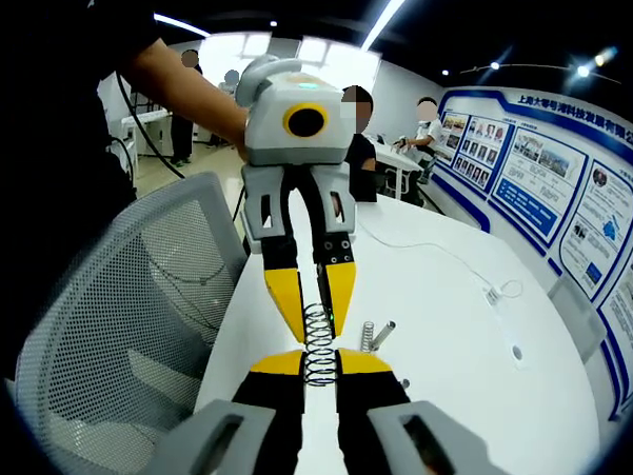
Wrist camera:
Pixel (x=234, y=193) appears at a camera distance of 233.9 cm.
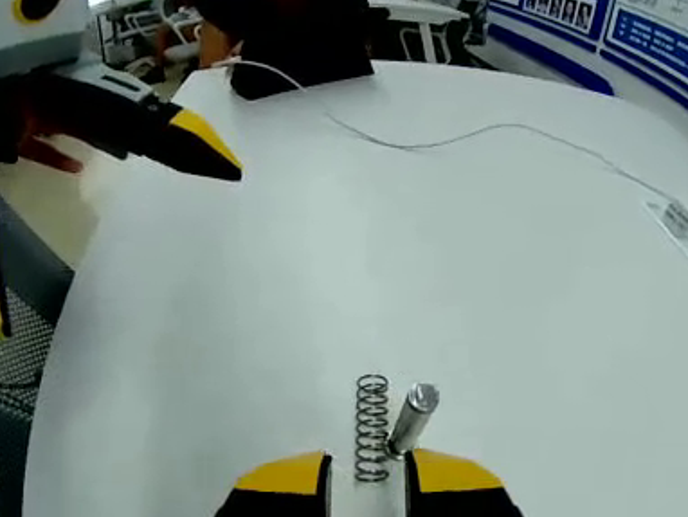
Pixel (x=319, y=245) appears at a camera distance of 26.8 cm.
